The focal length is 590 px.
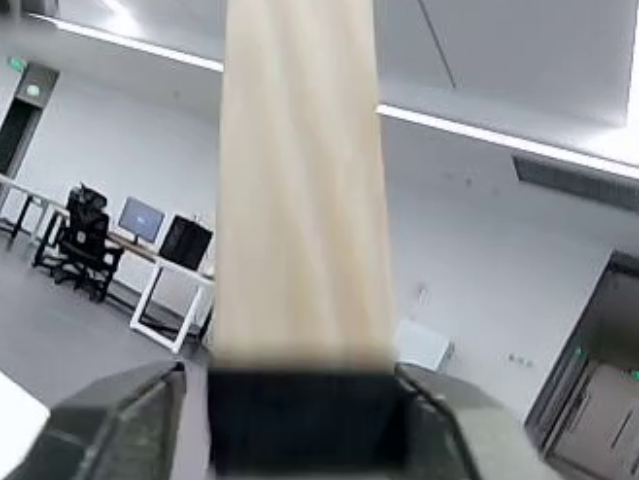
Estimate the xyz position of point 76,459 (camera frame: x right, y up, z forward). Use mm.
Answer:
(-27, -24, 62)

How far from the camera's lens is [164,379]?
89mm

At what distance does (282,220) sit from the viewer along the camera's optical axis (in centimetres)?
10.1

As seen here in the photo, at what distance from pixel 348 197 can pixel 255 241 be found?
18 millimetres

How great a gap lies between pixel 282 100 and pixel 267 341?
45 millimetres

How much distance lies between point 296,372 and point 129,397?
26 mm

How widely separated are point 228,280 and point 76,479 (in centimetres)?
4.3

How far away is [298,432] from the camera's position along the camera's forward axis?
8.8cm

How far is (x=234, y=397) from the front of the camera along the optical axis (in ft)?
0.29

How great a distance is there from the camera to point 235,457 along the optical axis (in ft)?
0.29

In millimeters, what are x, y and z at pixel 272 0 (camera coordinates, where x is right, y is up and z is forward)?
(-9, 44, 119)

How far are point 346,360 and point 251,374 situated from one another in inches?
0.59

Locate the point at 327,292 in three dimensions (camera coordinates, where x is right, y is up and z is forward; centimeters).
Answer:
(0.1, -0.9, 9.6)

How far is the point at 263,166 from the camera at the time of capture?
105 millimetres

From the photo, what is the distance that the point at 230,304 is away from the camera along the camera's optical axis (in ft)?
0.31

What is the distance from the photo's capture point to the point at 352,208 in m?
0.10

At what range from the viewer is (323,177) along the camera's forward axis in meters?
0.10
